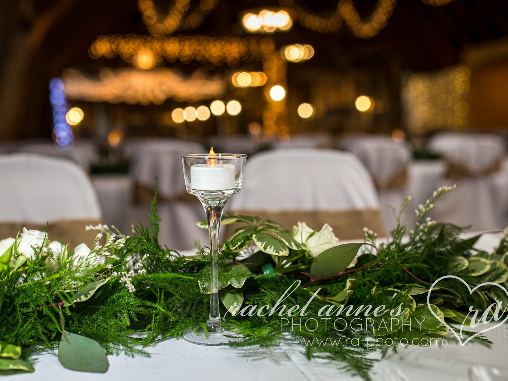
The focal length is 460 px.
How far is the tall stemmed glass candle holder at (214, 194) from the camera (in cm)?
58.1
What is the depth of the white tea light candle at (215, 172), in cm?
56.5
